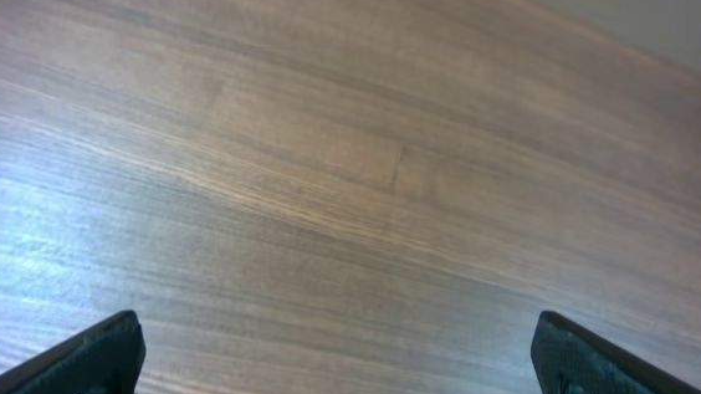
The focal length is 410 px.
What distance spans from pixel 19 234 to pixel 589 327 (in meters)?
0.44

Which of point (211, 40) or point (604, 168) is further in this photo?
point (604, 168)

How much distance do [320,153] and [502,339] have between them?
0.683 feet

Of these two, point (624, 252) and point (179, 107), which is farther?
point (624, 252)

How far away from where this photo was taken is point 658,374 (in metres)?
0.07

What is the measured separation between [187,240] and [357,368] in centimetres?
14.7

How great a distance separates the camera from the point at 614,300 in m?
0.37

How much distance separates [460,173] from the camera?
0.37m

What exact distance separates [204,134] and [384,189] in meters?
0.15

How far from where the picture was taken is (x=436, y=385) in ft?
0.96

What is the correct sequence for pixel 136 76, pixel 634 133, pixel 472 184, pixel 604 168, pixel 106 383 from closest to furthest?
pixel 106 383, pixel 136 76, pixel 472 184, pixel 604 168, pixel 634 133

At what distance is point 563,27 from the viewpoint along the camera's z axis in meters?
0.50

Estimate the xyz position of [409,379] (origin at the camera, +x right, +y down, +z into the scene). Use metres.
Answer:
(0.042, 0.129, 0.288)

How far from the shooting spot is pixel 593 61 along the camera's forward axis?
49.7 centimetres

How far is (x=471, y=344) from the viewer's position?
31.2 centimetres

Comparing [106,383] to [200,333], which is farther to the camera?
[200,333]

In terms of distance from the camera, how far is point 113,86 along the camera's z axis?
0.30 m

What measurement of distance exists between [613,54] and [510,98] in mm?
206

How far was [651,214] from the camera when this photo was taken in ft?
1.40

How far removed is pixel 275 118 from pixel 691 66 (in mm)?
579

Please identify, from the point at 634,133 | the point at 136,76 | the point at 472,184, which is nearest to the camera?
the point at 136,76

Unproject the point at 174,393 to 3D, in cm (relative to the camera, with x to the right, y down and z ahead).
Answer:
(-10.6, 11.8, 24.1)

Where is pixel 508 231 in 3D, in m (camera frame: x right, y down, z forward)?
(0.141, 0.031, 0.362)
